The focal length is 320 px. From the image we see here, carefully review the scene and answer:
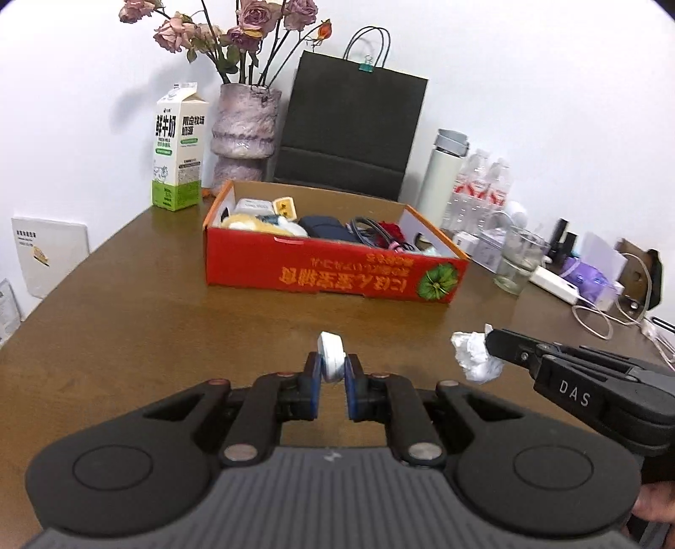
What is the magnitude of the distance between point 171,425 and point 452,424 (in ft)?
0.240

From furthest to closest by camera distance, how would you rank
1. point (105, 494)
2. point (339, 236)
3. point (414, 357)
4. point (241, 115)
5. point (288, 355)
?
1. point (241, 115)
2. point (339, 236)
3. point (414, 357)
4. point (288, 355)
5. point (105, 494)

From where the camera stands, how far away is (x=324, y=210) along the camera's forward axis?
545 millimetres

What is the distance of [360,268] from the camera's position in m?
0.356

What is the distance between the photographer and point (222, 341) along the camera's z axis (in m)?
0.270

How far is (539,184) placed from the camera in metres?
0.710

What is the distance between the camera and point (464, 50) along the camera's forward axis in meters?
0.538

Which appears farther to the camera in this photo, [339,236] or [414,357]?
[339,236]

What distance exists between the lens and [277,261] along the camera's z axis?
33.5 centimetres

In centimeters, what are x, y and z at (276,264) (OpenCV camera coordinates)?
(-6.2, -1.9, 33.7)

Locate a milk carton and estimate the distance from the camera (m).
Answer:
(179, 148), 0.453 m

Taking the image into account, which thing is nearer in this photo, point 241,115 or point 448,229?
point 241,115

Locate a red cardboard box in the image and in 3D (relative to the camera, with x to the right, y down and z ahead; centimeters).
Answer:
(338, 275), at (0.5, -0.8, 35.7)

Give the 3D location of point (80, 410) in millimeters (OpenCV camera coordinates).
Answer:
(-188, 95, 163)

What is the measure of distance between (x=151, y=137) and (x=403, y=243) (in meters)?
0.632

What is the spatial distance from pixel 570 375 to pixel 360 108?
0.560 metres

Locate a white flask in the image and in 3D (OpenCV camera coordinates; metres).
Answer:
(445, 178), at (0.215, -0.201, 0.557)

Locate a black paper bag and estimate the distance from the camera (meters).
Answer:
(350,131), 0.549 meters

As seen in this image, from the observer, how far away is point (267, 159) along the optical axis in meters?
0.600

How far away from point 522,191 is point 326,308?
0.696 m

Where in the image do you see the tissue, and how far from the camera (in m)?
(477, 357), 0.209 m

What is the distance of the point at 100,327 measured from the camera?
0.783 feet

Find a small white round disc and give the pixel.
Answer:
[331, 359]
